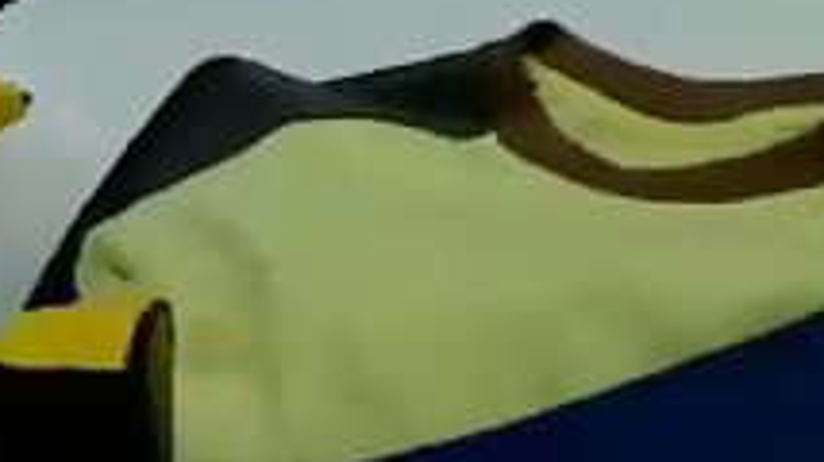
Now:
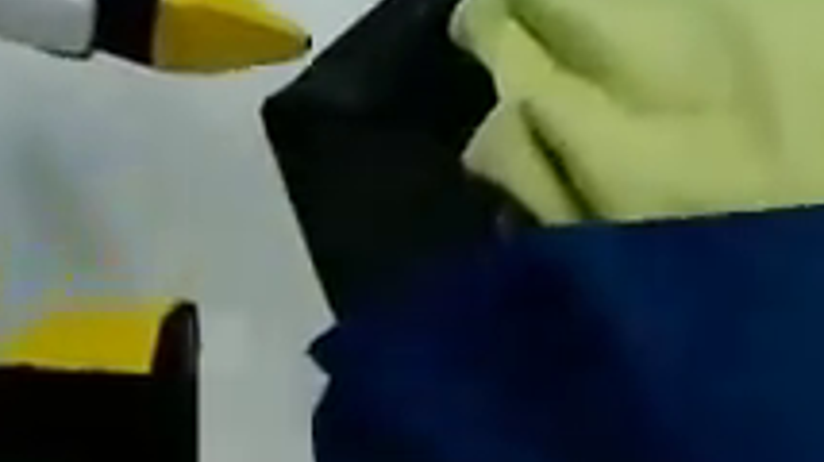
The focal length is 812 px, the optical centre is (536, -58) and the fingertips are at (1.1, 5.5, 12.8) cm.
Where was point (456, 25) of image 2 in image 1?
[80, 283]
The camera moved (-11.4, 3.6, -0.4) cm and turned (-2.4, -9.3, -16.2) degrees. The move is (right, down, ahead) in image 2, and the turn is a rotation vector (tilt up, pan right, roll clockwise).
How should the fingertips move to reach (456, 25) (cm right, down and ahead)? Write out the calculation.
In image 1: (80, 283)
Lens distortion: too large to triangulate
Depth ≈ 25.9 cm
Right of the camera = (x − centre x) × depth ÷ focal length = (456 − 536) × 25.9 ÷ 812 = -2.6 cm
Down from the camera = (y − centre y) × depth ÷ focal length = (25 − (-58)) × 25.9 ÷ 812 = 2.6 cm
Offset = (right, down, depth) − fingertips = (-2.6, 2.6, 25.9) − (1.1, 5.5, 12.8) = (-3.7, -2.9, 13.1) cm
Between the fingers? no
